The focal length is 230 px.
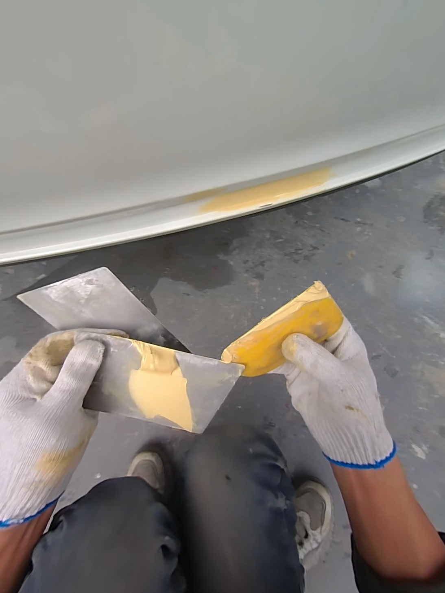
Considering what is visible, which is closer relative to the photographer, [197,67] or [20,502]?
[20,502]

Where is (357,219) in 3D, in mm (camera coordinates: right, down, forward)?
(397, -227, 687)

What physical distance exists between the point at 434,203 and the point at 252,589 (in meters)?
0.93

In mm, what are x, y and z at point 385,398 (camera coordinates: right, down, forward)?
(397, 249, 568)

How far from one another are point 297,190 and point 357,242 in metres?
0.51

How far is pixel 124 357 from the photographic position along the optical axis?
0.670 ft

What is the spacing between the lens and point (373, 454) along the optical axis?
0.638 feet

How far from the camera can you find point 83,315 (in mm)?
205

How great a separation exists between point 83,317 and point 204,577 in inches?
11.69

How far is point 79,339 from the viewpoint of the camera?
19.7 centimetres

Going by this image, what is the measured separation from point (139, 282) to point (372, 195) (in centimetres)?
73.0

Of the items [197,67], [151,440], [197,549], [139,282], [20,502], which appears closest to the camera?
[20,502]

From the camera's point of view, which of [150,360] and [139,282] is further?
[139,282]

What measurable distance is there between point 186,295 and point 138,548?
1.645 feet

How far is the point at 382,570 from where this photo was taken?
0.703ft

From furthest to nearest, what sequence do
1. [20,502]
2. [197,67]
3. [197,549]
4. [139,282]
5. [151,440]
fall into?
[139,282]
[151,440]
[197,549]
[197,67]
[20,502]

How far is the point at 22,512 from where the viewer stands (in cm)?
16.9

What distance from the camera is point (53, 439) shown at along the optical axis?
0.17m

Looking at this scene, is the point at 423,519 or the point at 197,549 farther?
the point at 197,549

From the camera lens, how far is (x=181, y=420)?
20.9 centimetres

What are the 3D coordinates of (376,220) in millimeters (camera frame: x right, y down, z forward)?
(450, -223, 682)

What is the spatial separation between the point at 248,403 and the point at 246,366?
1.454ft

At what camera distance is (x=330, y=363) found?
18.4 centimetres
